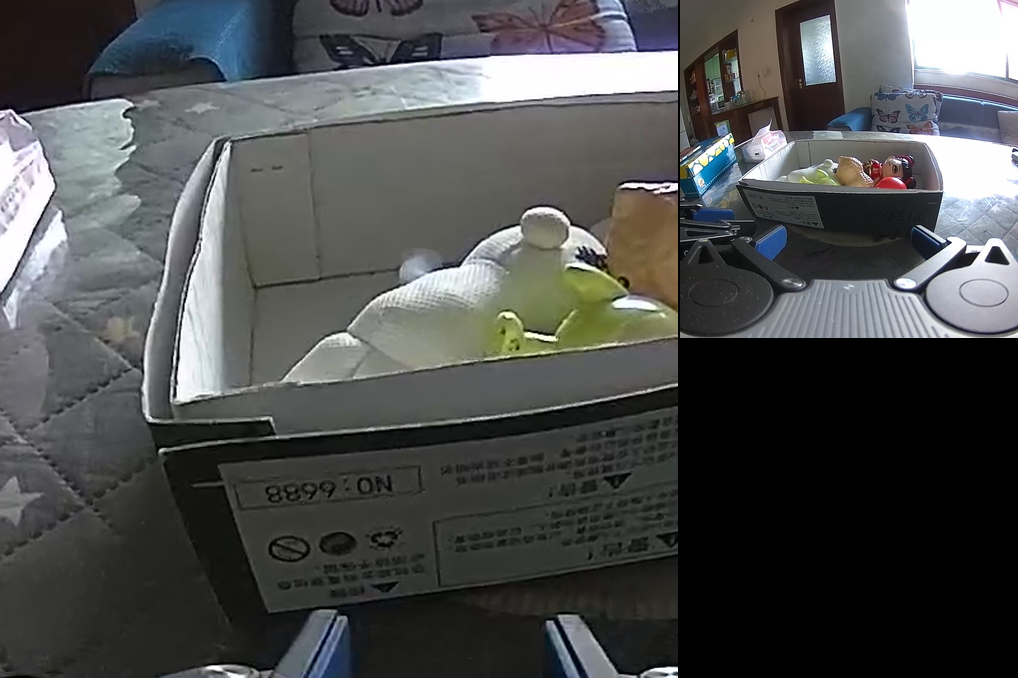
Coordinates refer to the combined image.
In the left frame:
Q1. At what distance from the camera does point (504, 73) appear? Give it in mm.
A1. 617mm

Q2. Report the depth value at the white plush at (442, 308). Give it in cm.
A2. 27.5cm

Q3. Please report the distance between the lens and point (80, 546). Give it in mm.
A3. 286mm

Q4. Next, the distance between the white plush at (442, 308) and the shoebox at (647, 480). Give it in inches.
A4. 3.3in

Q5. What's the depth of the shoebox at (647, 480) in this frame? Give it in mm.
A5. 217mm

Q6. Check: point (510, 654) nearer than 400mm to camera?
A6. yep

